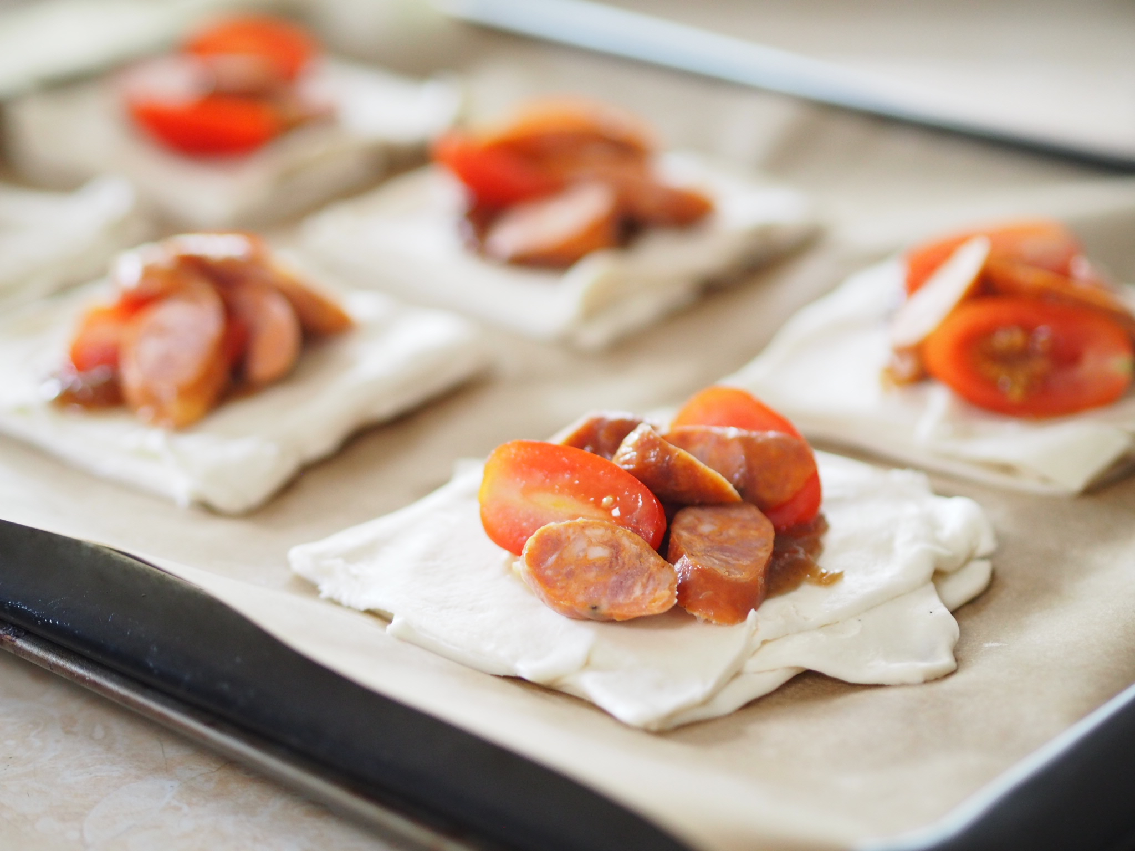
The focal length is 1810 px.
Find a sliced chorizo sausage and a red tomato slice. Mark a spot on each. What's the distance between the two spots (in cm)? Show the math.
Sliced chorizo sausage: pixel (750, 460), depth ≈ 32.6 cm
Red tomato slice: pixel (561, 492), depth ≈ 32.0 cm
Difference across the image ≈ 3.4 cm
Depth difference = 32.6 - 32.0 = 0.6 cm
Total distance = sqrt(difference across the image^2 + depth difference^2) = sqrt(3.4^2 + 0.6^2) = 3.5 cm
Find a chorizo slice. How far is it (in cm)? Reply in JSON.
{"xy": [597, 572], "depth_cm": 31.0}
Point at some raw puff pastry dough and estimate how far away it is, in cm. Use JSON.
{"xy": [675, 651], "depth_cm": 30.8}
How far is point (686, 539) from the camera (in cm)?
31.5
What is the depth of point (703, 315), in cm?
45.8
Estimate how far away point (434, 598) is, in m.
0.324
